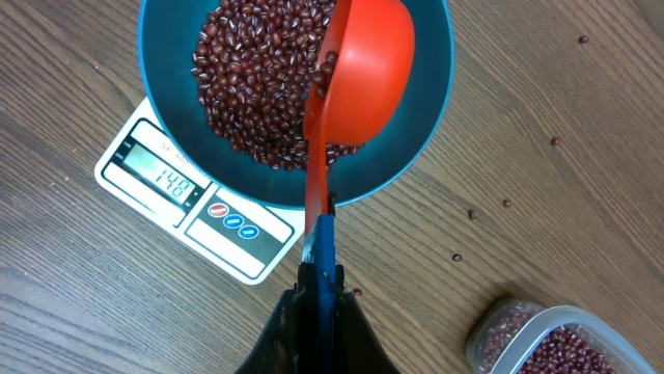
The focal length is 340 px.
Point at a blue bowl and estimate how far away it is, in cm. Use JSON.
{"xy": [171, 20], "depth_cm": 18.2}
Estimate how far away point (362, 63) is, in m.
0.140
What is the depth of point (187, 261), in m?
0.276
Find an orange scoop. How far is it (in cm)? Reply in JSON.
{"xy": [369, 35], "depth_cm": 13.9}
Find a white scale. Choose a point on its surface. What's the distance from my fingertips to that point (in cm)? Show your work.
Where the fingertips would meet: pixel (328, 309), depth ≈ 9.5 cm
White scale: pixel (241, 233), depth ≈ 26.3 cm
Ahead = object depth − fingertip depth = 26.3 − 9.5 = 16.8 cm
Right of the fingertips ≈ -6.8 cm
Down from the fingertips ≈ 0.2 cm
Distance = √(ahead² + right² + down²) = √(16.8² + (-6.8)² + 0.2²) = 18.1 cm
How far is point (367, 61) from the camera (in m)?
0.140
